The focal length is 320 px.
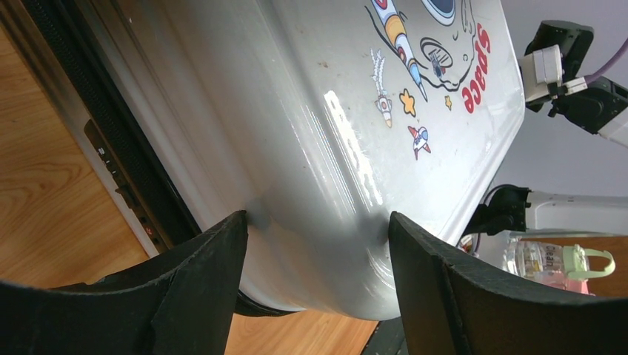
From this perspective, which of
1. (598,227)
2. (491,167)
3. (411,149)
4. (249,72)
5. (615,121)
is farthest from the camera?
(598,227)

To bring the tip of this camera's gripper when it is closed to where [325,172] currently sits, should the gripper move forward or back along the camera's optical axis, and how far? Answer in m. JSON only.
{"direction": "back", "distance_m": 0.020}

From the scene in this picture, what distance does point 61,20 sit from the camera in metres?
0.141

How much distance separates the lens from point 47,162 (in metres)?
0.242

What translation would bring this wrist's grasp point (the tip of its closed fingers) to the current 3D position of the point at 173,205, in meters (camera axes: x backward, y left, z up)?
(-0.010, 0.072, 0.005)

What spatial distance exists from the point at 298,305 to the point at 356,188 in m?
0.076

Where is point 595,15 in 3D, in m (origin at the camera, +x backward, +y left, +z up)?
(-0.641, -0.557, 0.334)

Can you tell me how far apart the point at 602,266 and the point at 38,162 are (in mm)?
1138

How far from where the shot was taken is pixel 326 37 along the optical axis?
5.38 inches

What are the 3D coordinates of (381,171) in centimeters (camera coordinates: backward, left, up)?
(-15.1, -2.9, 0.4)

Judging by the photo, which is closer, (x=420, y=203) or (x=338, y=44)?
(x=338, y=44)

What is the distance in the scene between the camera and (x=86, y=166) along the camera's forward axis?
258 millimetres

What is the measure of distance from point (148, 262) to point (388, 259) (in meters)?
0.102

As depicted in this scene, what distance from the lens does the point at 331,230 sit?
13.3cm

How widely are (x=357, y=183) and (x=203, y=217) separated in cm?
7.7

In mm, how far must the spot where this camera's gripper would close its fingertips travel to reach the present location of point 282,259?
26

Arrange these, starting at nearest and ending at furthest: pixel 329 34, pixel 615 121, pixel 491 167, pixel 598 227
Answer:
pixel 329 34 < pixel 491 167 < pixel 615 121 < pixel 598 227

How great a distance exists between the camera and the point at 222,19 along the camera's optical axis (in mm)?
113

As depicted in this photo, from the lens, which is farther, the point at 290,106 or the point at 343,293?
the point at 343,293

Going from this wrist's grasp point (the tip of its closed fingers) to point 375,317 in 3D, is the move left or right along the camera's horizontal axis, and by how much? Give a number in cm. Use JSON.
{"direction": "right", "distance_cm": 2.8}

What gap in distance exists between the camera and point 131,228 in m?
0.267

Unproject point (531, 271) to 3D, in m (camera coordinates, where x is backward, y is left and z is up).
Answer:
(-0.921, -0.615, -0.265)

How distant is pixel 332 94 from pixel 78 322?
111 millimetres

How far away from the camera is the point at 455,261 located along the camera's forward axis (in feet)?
0.294

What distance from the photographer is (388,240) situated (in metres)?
0.150

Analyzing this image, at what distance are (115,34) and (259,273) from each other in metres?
0.127

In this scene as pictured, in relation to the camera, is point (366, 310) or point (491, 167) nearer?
point (366, 310)
